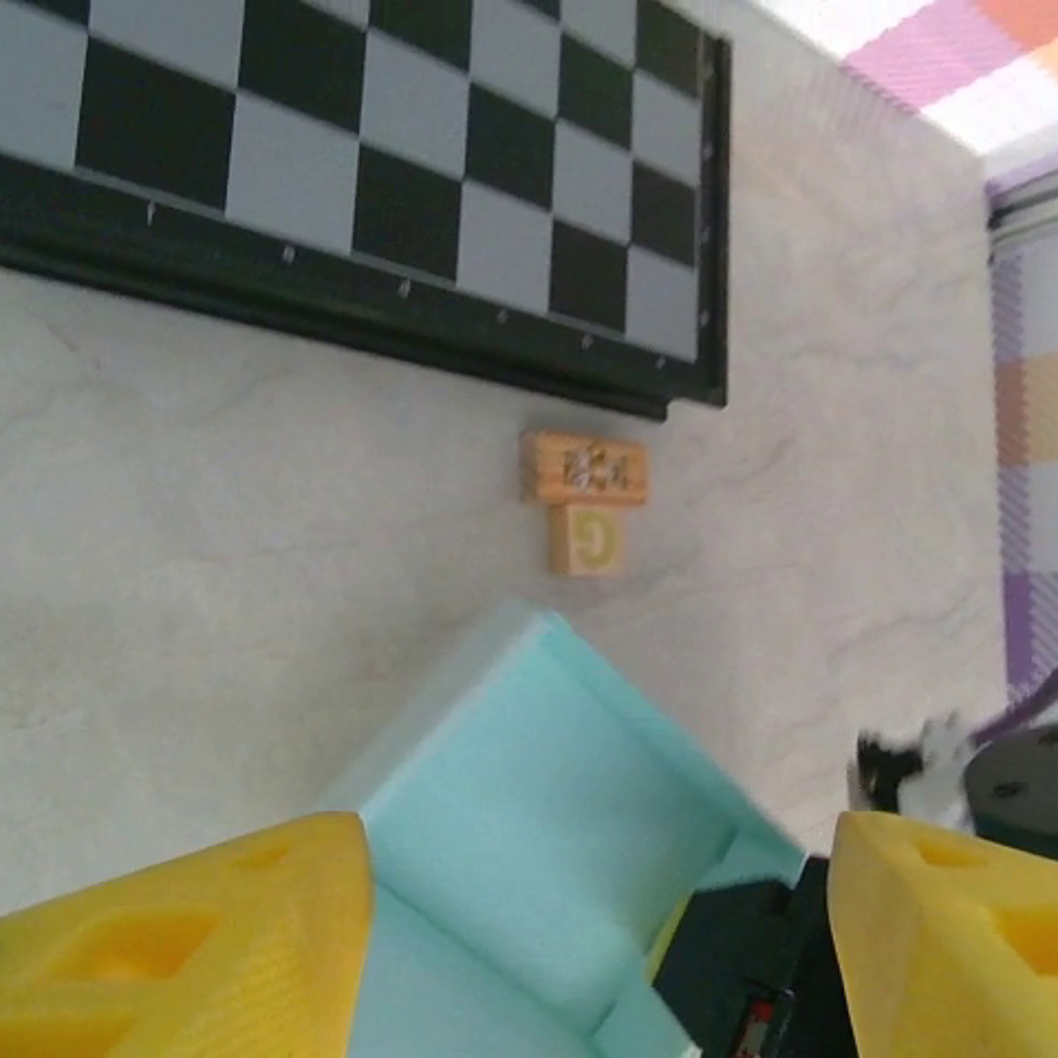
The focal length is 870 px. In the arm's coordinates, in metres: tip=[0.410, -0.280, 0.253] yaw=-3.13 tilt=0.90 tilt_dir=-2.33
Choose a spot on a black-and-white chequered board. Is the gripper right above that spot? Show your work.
Black-and-white chequered board: pixel (490, 148)
Where the gripper would land: (106, 729)
Error right in the picture ≈ 0.102 m
Error up in the picture ≈ 0.207 m
Picture right, in the arm's axes = (cos(yaw), sin(yaw)) = (cos(-3.13), sin(-3.13)) = (-1.000, -0.012)
Picture up, in the arm's axes = (-sin(yaw), cos(yaw)) = (0.012, -1.000)
Move = error right × picture right + error up × picture up = 0.102 × (-1.000, -0.012) + 0.207 × (0.012, -1.000) = (-0.100, -0.208) m
New position = tip + move = (0.410, -0.280) + (-0.100, -0.208) = (0.310, -0.488) m
Length of the move = √((-0.100)² + (-0.208)²) = 0.231 m
Lined up (within 0.02 m)? 0.231 ≥ 0.02, so no
